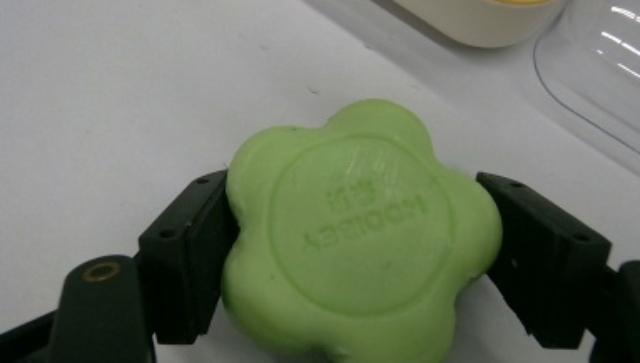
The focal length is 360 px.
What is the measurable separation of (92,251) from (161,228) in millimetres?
56

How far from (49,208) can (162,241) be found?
0.239ft

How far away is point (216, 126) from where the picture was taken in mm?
121

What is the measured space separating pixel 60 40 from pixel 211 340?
4.68 inches

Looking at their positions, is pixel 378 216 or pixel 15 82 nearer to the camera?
pixel 378 216

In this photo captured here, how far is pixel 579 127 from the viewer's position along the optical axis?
0.122 meters

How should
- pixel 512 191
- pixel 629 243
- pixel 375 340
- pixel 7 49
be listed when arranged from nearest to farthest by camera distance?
1. pixel 375 340
2. pixel 512 191
3. pixel 629 243
4. pixel 7 49

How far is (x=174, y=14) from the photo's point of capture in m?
0.136

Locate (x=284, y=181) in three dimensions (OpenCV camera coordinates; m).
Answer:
(-0.007, 0.000, 0.069)

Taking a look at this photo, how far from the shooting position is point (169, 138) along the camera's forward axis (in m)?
0.119

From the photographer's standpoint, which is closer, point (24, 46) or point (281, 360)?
point (281, 360)

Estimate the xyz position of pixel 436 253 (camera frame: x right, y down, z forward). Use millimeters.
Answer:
(21, 13, 64)

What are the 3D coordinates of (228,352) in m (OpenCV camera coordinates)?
(-0.025, 0.046, 0.098)

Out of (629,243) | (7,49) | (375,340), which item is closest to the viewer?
(375,340)

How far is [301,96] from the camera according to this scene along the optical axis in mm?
125

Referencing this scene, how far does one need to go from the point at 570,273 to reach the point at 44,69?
0.542ft

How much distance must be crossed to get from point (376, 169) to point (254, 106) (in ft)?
0.228

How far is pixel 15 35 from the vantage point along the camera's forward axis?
0.132 m

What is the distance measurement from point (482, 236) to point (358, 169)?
0.026 m

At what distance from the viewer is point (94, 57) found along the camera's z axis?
129 millimetres

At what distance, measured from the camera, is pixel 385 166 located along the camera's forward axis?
0.067m

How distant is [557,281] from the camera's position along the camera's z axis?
6.6cm
